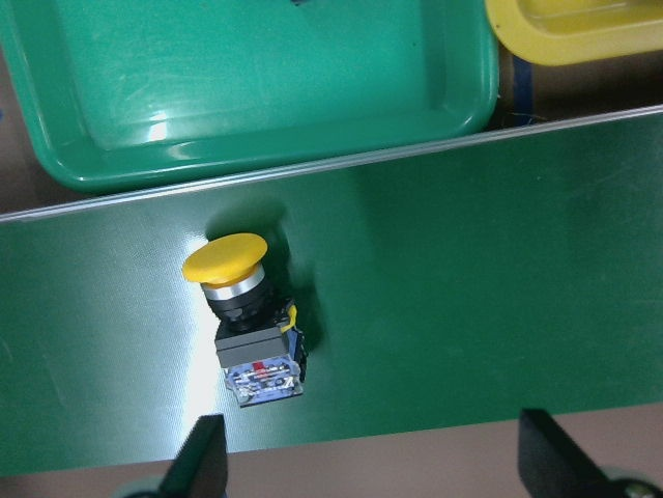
| real distance the surface at (x=456, y=236) to the surface at (x=113, y=398) | 20.1 centimetres. |
| lens-to-surface at (x=561, y=434) distance | 12.6 centimetres. |
| point-to-point distance the surface at (x=561, y=434)–the surface at (x=30, y=212) | 24.0 centimetres. |
| closer to camera (the surface at (x=280, y=337) vs the surface at (x=67, y=377)) | The surface at (x=280, y=337). |
